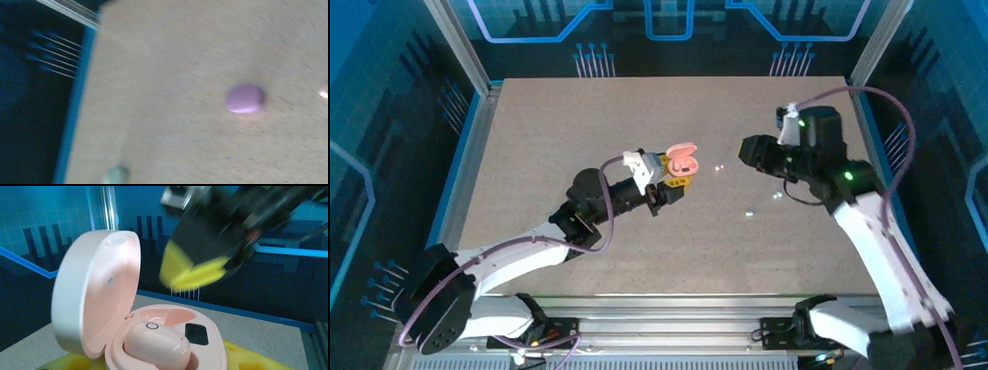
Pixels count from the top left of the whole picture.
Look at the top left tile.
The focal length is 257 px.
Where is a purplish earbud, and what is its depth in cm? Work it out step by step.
Pixel: (244, 99)
Edge pixels: (225, 99), (263, 99)
Apparent size = 263 - 225 = 38 px
Actual size: about 5.9 cm
Depth = focal length * actual size / apparent size = 257 * 5.9 / 38 = 39.9 cm
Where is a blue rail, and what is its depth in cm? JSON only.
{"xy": [65, 146], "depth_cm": 78.4}
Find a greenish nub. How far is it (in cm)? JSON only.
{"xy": [116, 176], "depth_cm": 53.1}
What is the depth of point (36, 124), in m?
0.740
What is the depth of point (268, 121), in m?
0.378
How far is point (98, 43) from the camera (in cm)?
77.6
